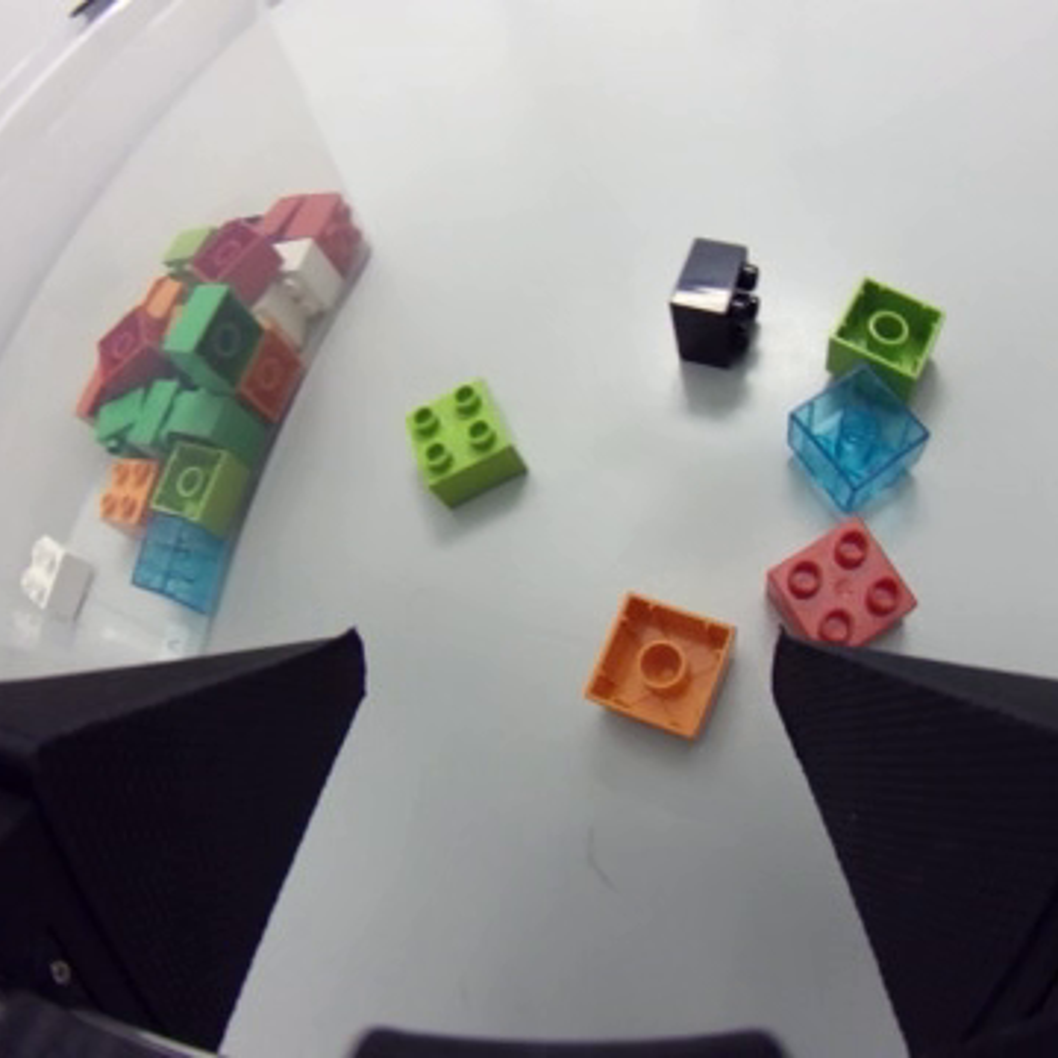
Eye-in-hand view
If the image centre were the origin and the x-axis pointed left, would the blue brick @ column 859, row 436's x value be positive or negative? negative
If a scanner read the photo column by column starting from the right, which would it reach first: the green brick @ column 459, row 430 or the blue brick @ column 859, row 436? the blue brick
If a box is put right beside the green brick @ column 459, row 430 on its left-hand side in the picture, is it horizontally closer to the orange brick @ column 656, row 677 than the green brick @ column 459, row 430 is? no
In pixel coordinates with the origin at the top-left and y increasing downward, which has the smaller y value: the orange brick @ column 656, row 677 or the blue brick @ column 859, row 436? the blue brick
